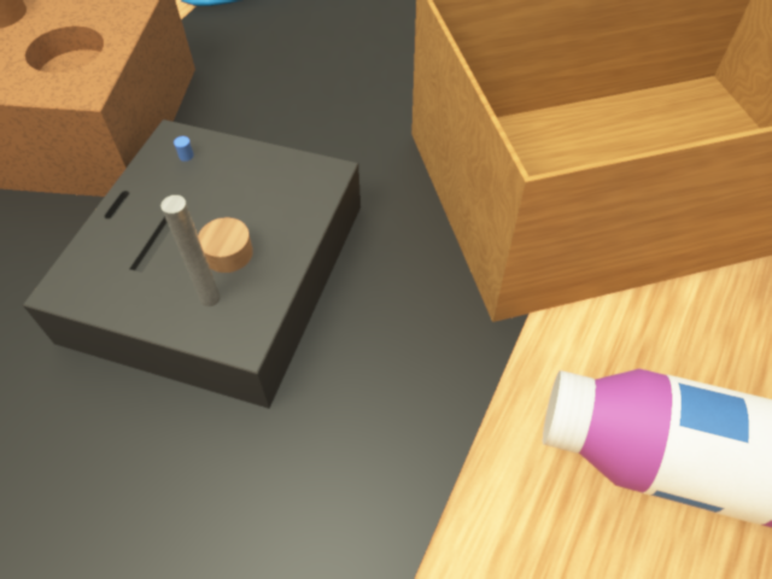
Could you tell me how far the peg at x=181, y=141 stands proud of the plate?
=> 0.9 centimeters
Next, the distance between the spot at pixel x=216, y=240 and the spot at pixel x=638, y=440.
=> 18.4 centimeters
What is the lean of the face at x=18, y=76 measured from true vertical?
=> 90°
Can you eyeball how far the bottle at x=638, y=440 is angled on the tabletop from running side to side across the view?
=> 16°
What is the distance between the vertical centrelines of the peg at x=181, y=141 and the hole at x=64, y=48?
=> 7.9 centimeters
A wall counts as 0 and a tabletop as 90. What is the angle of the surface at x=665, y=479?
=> 22°
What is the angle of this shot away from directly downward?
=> 35°
